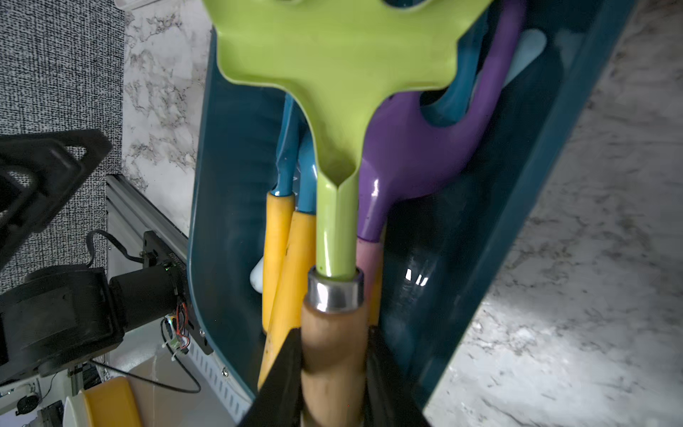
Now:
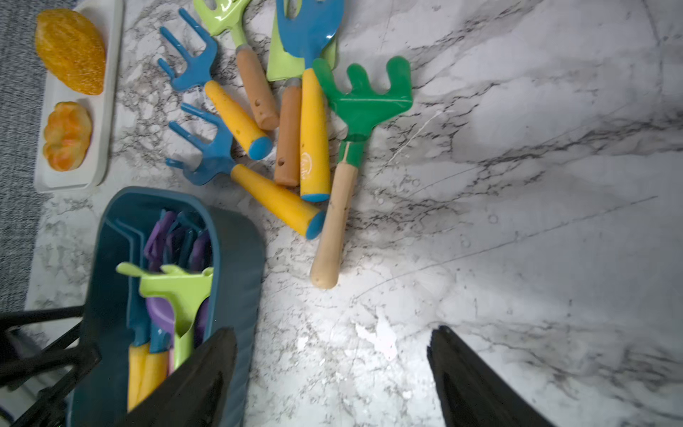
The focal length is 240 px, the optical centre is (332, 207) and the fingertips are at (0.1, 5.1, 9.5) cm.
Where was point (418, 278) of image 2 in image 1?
out of view
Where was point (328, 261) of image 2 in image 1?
out of view
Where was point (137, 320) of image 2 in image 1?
[284, 156]
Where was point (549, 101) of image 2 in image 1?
out of view
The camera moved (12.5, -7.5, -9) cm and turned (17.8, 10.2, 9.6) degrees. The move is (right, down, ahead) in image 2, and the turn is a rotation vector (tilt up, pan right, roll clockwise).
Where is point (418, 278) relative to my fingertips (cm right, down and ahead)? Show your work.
Same point in image 1: out of view, so can't triangulate
Depth by eye ≈ 17.4 cm
Right of the camera ≈ 6.3 cm
Down from the camera ≈ 4.9 cm
From the fingertips = (right, down, depth) - fingertips = (6.3, 4.9, 17.4) - (0.1, 5.1, 9.5) = (6.2, -0.2, 7.9) cm
Between the fingers? no
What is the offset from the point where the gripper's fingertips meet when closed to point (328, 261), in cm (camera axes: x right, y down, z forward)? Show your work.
Same point in image 1: out of view, so can't triangulate
Depth by eye ≈ 17.6 cm
Right of the camera ≈ -0.3 cm
Down from the camera ≈ 3.7 cm
From the fingertips = (right, down, depth) - fingertips = (-0.3, 3.7, 17.6) - (0.1, 5.1, 9.5) = (-0.4, -1.4, 8.1) cm
Between the fingers? no
